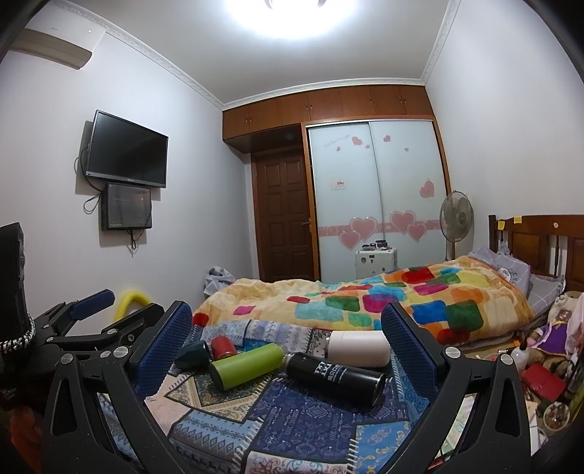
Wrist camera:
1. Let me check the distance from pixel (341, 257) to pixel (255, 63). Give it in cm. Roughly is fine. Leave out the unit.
220
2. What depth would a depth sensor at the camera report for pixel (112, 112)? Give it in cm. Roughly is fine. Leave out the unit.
100
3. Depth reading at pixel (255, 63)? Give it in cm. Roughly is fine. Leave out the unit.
171
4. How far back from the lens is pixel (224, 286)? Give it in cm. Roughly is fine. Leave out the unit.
204
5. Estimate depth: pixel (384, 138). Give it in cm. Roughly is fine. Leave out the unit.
205
